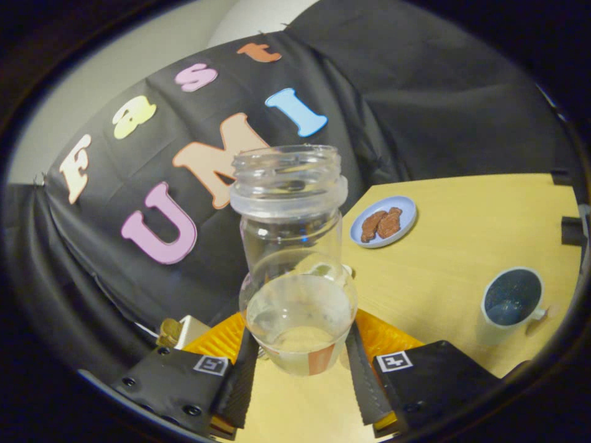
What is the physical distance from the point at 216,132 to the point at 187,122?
152 mm

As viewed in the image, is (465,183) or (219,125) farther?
(219,125)

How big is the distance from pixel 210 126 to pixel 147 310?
34.20 inches

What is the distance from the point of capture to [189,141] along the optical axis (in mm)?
636

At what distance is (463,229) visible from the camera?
0.31 meters

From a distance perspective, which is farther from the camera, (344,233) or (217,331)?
(344,233)

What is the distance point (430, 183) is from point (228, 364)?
0.70 meters

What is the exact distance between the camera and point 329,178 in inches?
2.86

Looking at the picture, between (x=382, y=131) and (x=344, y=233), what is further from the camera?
(x=382, y=131)

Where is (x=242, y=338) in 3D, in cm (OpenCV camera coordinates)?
(-3.1, 7.6, 9.4)

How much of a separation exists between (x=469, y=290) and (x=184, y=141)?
3.077 feet

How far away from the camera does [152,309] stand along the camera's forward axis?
0.57 m

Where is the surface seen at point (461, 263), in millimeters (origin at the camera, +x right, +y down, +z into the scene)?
(288, 81, 256)

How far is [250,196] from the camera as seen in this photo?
7.3 cm

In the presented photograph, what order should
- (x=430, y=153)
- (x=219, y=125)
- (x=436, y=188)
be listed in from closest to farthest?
(x=436, y=188), (x=219, y=125), (x=430, y=153)

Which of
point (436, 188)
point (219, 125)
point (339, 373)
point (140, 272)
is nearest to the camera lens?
point (339, 373)

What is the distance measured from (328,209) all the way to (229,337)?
9.8cm

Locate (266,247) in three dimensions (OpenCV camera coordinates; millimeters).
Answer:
(-12, 12, 80)

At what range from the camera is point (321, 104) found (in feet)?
2.67

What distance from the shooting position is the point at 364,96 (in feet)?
2.73

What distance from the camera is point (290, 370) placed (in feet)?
0.36

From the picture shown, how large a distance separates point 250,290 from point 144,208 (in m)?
0.73

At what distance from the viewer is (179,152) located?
625mm
